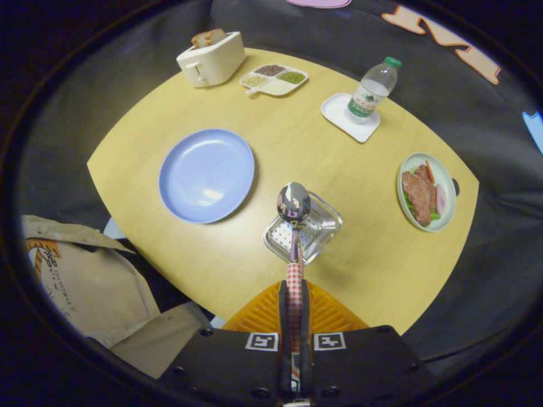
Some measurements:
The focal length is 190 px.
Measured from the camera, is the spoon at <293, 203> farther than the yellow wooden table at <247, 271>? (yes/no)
no

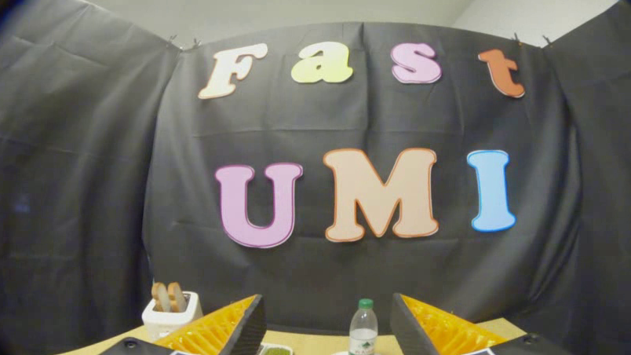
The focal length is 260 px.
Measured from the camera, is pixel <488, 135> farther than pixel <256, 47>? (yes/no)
no

